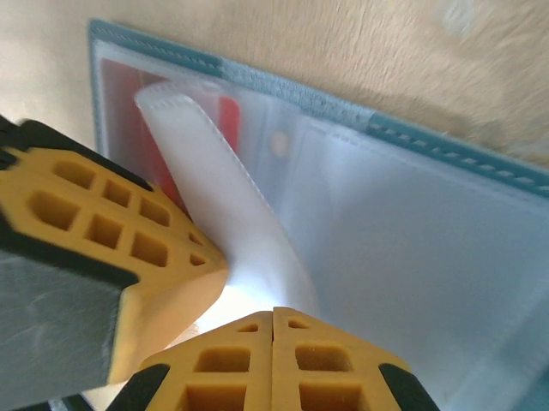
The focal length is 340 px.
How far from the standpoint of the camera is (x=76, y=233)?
74 mm

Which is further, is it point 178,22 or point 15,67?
point 15,67

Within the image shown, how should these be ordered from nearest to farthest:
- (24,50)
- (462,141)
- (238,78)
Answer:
(462,141) → (238,78) → (24,50)

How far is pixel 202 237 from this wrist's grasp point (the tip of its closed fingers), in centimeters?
3.6

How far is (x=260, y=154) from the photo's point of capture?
0.095 meters

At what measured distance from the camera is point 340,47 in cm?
7.2

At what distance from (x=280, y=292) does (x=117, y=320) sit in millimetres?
47

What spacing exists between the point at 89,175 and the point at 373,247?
3.17 inches

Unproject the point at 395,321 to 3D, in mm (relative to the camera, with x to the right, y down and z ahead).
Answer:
(32, 30, 87)

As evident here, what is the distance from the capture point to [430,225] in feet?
0.242

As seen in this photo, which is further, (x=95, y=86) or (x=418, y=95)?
(x=95, y=86)

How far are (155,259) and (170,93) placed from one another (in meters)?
0.050

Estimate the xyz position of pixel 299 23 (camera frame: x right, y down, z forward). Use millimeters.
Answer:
(6, -41, 76)

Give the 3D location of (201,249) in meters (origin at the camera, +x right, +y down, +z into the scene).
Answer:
(-0.021, 0.014, 0.101)

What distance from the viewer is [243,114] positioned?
9.3 centimetres

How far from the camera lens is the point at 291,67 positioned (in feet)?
0.264

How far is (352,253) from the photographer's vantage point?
87 millimetres

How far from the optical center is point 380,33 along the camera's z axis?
6.7 cm

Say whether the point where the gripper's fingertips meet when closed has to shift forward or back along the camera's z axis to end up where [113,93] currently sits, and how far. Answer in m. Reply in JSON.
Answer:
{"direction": "forward", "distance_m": 0.031}

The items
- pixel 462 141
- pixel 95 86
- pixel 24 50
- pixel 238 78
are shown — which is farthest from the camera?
pixel 24 50

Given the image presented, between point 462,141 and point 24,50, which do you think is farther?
point 24,50

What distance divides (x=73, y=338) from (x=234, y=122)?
0.066 m

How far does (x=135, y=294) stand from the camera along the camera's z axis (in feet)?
0.238

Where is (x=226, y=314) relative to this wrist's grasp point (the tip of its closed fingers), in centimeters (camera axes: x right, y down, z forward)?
(-1.7, 0.6, 2.8)

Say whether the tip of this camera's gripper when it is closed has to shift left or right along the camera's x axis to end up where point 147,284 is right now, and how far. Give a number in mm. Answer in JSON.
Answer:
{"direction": "left", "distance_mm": 29}

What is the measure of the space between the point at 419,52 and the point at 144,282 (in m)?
0.075

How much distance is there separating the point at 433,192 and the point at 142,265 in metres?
0.068
